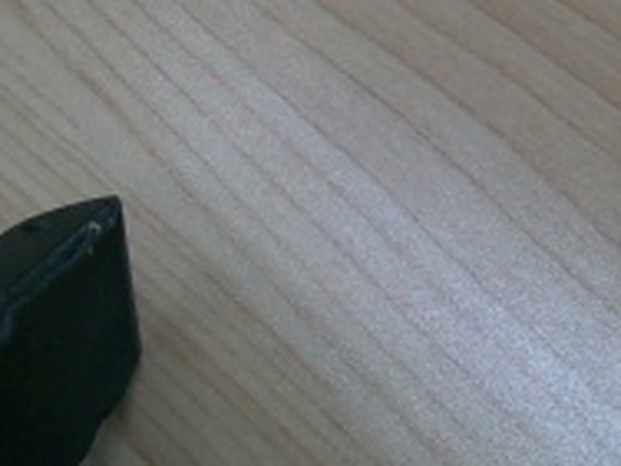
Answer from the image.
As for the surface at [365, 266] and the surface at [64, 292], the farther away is the surface at [365, 266].
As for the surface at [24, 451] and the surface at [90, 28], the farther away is the surface at [90, 28].
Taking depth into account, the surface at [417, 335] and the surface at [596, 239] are 2.9 cm apart.
